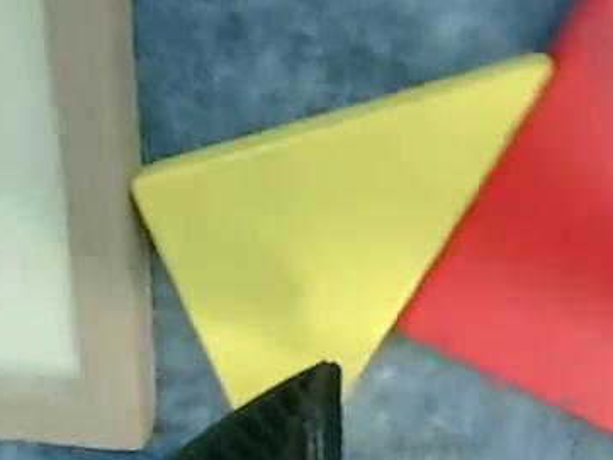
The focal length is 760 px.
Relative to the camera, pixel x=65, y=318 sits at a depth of 0.147 meters.
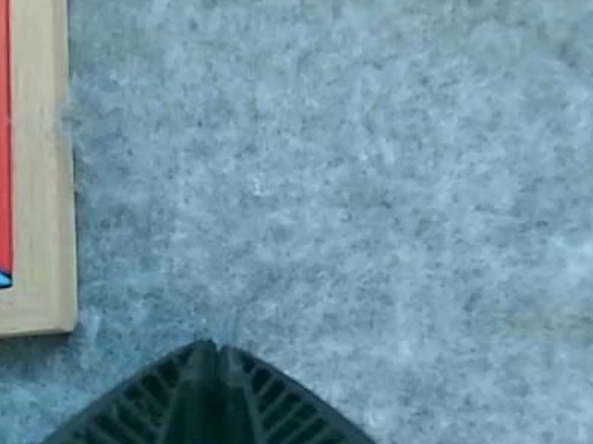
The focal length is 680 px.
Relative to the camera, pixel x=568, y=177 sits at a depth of 0.139 meters.
